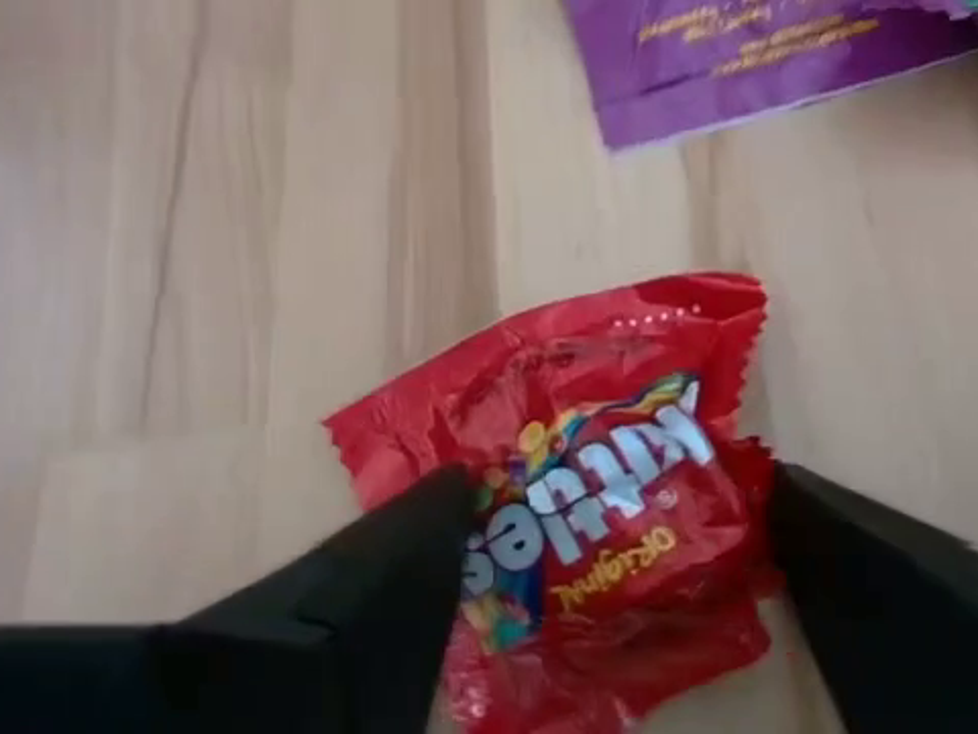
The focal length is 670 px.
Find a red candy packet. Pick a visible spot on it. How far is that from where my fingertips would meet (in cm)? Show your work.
Where the fingertips would meet: at (624, 484), depth ≈ 10.9 cm
Red candy packet: at (600, 441), depth ≈ 9.4 cm
Ahead = object depth − fingertip depth = 9.4 − 10.9 = -1.5 cm
Right of the fingertips ≈ -0.5 cm
Down from the fingertips ≈ -0.9 cm
Total distance = √(ahead² + right² + down²) = √((-1.5)² + (-0.5)² + (-0.9)²) = 1.8 cm
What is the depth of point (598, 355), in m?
0.097
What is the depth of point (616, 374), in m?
0.097
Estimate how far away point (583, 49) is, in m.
0.117
